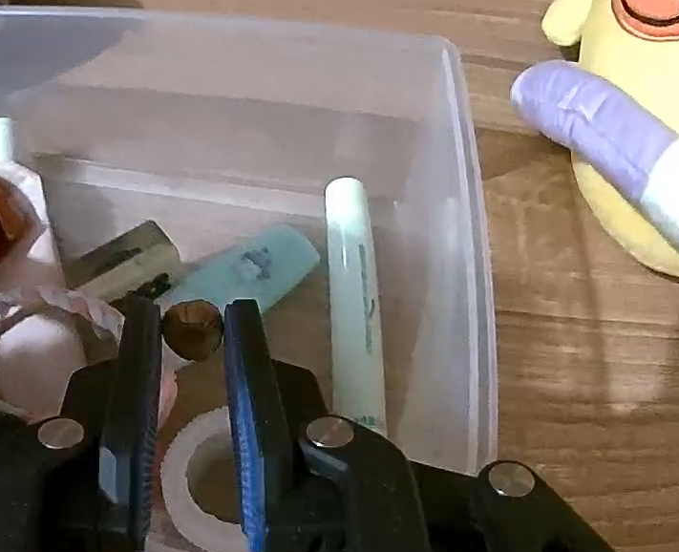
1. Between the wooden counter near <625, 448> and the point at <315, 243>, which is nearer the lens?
wooden counter near <625, 448>
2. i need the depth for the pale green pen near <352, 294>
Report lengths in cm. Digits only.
19.0
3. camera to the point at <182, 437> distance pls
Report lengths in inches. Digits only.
5.6
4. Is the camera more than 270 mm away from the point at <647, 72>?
nope
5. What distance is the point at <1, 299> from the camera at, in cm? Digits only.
17.0
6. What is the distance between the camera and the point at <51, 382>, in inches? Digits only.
6.4
